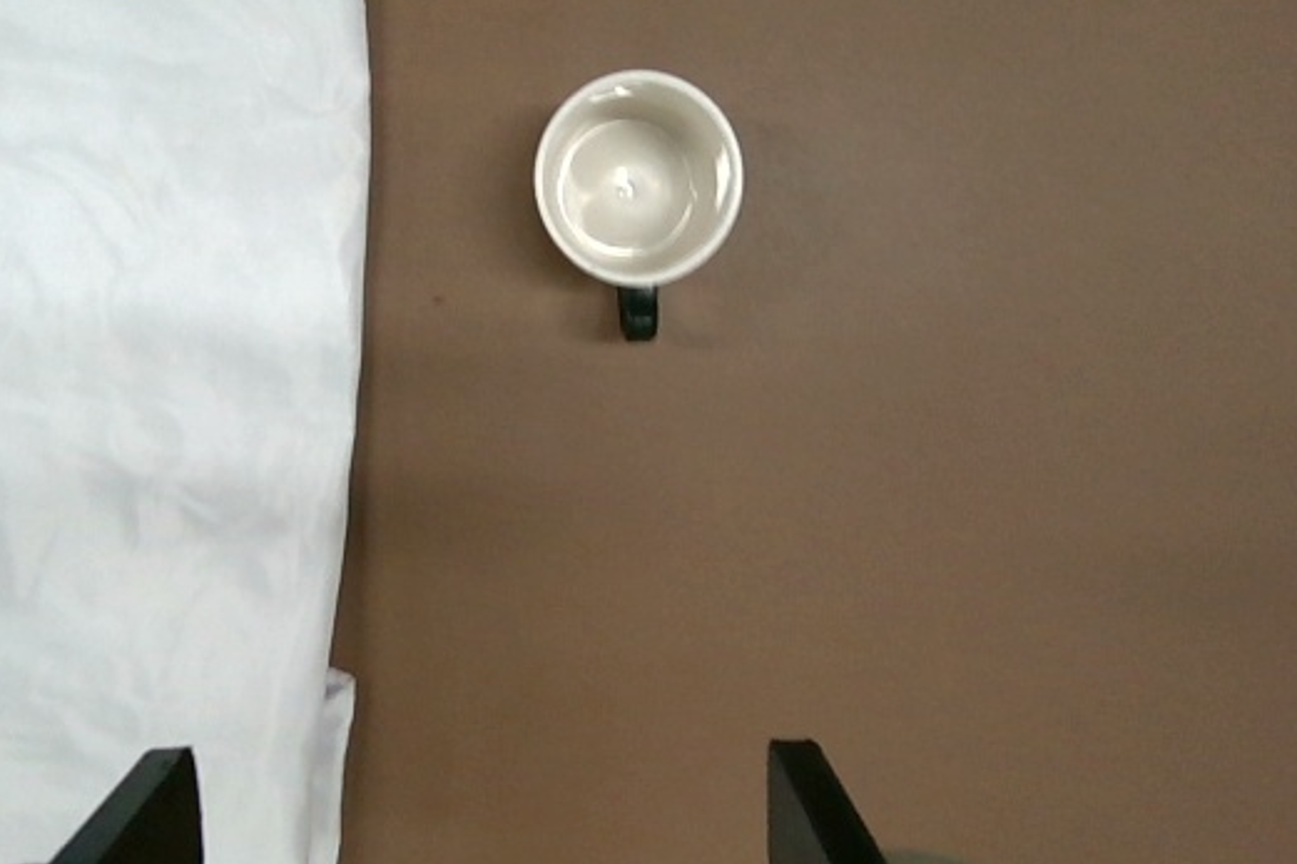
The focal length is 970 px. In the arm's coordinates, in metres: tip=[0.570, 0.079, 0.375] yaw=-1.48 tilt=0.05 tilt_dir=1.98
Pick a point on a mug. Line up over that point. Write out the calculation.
Mug: at (638, 155)
Where the gripper would land: (555, 428)
Gap right in the image ≈ 0.045 m
Gap up in the image ≈ 0.146 m
Image right, in the arm's axes = (cos(yaw), sin(yaw)) = (cos(-1.48), sin(-1.48)) = (0.091, -0.996)
Image up, in the arm's axes = (-sin(yaw), cos(yaw)) = (0.996, 0.091)
Move = gap right × image right + gap up × image up = 0.045 × (0.091, -0.996) + 0.146 × (0.996, 0.091) = (0.150, -0.032) m
Goal = tip + move = (0.570, 0.079) + (0.150, -0.032) = (0.720, 0.047) m
Distance to move = √(0.150² + (-0.032)²) = 0.153 m
Lined up before moving (within 0.02 m)? 0.153 ≥ 0.02, so no
